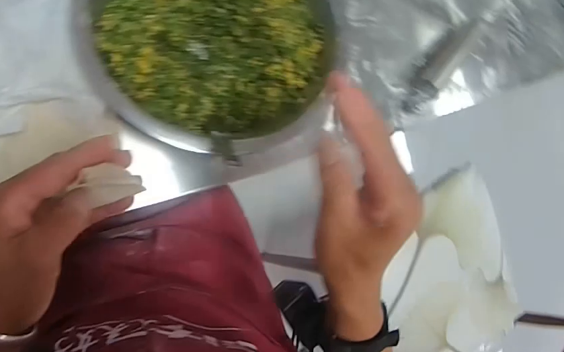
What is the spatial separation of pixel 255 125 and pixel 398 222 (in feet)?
0.732

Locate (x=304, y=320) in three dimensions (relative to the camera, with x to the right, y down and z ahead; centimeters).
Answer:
(2.1, 11.9, 33.0)

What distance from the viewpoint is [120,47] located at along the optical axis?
35.7 cm

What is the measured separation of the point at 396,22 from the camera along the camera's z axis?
0.576 metres

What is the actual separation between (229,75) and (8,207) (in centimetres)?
27.8

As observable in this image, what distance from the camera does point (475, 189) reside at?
0.775 metres

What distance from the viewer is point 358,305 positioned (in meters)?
0.277

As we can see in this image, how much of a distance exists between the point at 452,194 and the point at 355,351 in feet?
1.737

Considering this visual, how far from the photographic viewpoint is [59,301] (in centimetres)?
38.7

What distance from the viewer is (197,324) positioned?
0.389m

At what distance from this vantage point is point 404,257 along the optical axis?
2.238 feet

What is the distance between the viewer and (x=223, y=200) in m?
0.559

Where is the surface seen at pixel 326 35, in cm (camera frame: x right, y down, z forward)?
(5.4, -15.9, 45.4)

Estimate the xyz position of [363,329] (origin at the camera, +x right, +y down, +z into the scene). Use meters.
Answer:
(0.063, 0.114, 0.290)

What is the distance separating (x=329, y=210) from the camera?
0.261m

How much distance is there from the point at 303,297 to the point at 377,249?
107mm
